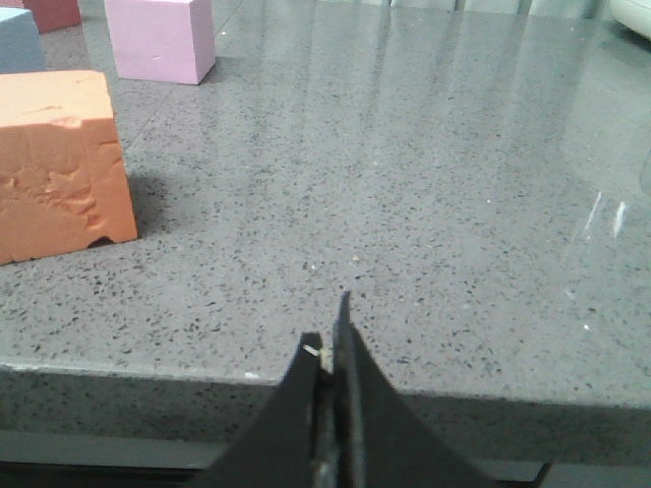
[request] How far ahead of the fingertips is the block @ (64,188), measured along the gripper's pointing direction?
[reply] 96 millimeters
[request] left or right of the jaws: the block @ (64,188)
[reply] Left
